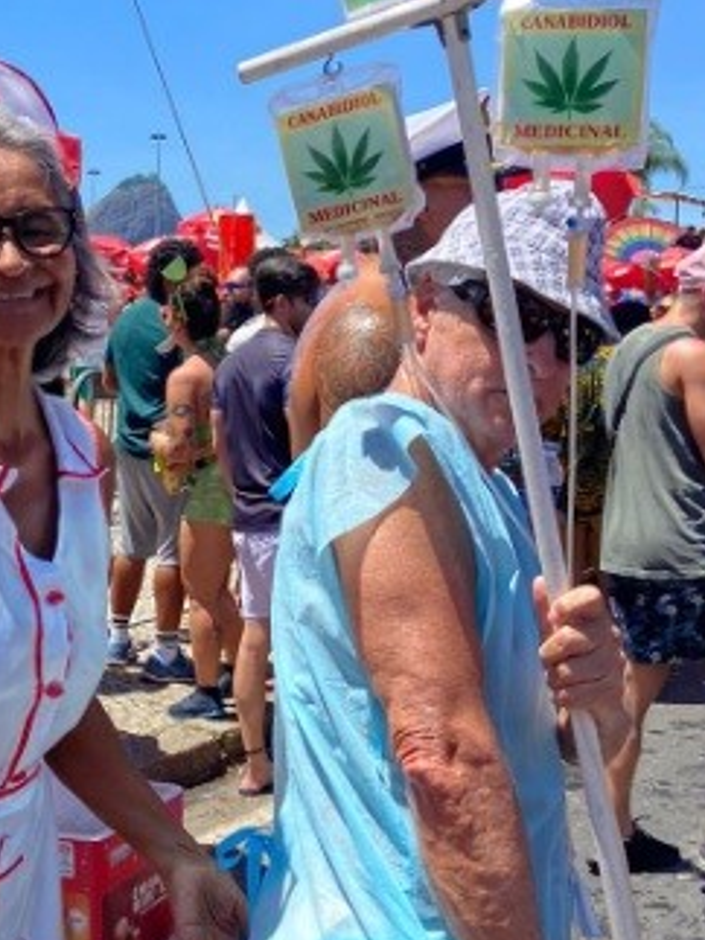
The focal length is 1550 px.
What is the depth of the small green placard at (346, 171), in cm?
185.1
